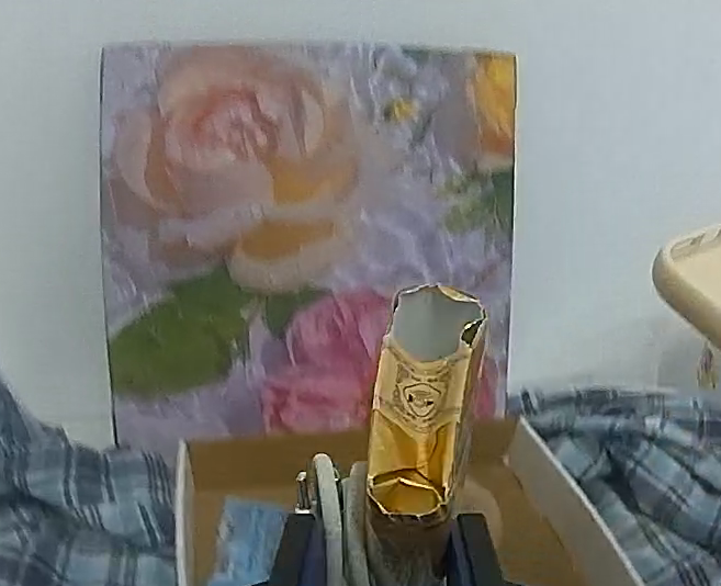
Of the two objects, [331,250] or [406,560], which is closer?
[406,560]

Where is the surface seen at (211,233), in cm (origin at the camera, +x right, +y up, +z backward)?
(-10.2, 4.2, -45.3)

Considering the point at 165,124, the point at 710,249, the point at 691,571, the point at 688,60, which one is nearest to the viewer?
the point at 710,249

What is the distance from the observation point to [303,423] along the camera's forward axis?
48.2 cm

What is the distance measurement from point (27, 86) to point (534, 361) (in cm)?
48.7

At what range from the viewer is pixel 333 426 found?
487 millimetres

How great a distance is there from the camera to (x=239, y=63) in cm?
44.1

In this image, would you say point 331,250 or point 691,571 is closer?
point 691,571

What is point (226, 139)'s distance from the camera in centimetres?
44.7

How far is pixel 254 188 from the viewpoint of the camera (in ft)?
1.491

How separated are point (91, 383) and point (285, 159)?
0.783 ft

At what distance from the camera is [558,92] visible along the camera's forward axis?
1.708 ft

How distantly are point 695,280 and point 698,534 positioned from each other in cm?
32.2

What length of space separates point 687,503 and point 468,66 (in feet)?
1.149

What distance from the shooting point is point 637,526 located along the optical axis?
0.411 metres

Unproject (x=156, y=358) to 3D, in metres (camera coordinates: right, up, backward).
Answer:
(-0.143, -0.044, -0.456)

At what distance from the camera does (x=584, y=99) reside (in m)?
0.528
